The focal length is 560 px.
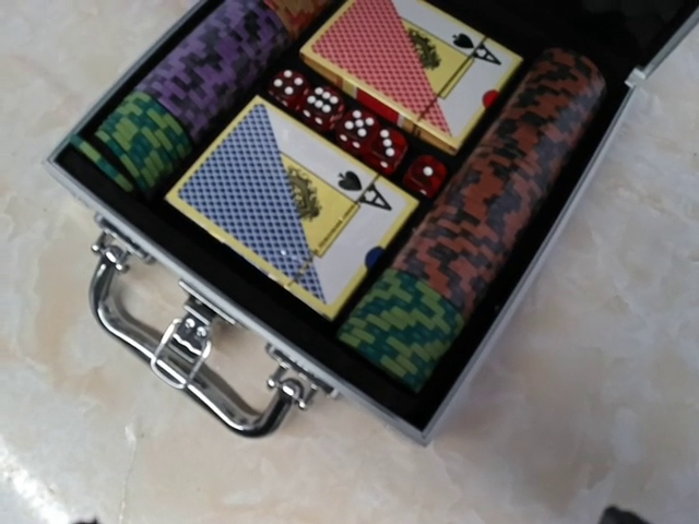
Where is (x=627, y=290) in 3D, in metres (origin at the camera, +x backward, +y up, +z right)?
(-0.256, -0.014, 0.139)

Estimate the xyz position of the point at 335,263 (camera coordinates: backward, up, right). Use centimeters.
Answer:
(-22.8, -0.1, -0.3)

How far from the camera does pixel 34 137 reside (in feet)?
0.882

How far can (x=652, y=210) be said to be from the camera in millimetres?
269

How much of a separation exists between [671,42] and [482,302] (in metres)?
0.144

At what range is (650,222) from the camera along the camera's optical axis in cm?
26.7

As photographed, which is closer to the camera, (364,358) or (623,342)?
(364,358)

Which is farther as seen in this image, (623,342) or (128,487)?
(623,342)

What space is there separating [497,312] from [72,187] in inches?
7.38

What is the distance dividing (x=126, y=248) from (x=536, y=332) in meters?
0.186

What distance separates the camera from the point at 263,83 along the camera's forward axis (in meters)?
0.257

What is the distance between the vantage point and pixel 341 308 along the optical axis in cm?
22.4

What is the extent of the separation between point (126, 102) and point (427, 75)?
5.45 inches

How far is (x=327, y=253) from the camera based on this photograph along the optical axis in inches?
9.03

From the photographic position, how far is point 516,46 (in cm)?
26.0

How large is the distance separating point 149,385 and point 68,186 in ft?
0.311

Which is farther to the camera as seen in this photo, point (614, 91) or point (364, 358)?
point (614, 91)

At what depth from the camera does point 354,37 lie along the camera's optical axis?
261 millimetres

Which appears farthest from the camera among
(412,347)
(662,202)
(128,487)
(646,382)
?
(662,202)

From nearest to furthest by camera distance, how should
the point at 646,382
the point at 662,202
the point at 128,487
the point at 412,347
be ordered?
the point at 412,347 < the point at 128,487 < the point at 646,382 < the point at 662,202

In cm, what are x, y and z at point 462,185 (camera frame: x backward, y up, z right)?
(-22.5, 3.2, 4.8)

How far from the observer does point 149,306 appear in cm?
24.6

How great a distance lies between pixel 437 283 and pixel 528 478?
10.2 centimetres
